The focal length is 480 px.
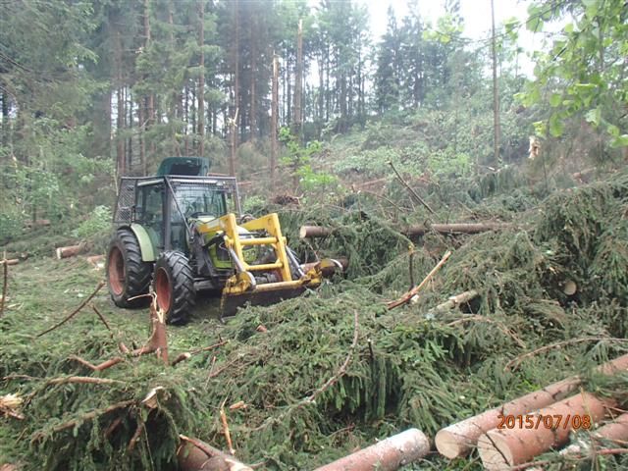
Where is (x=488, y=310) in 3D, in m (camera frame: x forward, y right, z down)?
(4.83, 1.76, 0.76)

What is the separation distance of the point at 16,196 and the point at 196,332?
11257mm

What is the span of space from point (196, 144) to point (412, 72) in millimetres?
25680

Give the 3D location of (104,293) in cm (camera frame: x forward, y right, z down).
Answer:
(939, -411, 115)

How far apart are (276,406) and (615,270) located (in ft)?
12.1

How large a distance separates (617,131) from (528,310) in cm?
280

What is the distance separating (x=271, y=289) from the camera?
21.1 ft

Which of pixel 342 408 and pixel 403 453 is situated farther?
pixel 342 408

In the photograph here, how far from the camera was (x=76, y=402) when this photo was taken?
2.77 meters

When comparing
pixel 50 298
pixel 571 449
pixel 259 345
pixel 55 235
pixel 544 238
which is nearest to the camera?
pixel 571 449

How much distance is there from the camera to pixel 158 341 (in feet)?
10.3

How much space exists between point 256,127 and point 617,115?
92.3ft

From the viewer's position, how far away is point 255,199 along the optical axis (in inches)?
581

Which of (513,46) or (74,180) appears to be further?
(74,180)

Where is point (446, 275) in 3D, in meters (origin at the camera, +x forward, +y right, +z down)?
(5.74, 1.60, 0.48)

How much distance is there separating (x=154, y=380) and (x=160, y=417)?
24 centimetres

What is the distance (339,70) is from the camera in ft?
135

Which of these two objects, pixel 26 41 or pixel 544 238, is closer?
pixel 544 238

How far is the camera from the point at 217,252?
23.7ft

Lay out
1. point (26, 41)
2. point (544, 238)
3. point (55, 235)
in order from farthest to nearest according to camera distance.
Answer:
point (55, 235), point (26, 41), point (544, 238)

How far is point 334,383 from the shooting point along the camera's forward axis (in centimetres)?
371

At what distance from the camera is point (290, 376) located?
3.92 metres

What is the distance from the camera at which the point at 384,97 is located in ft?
128
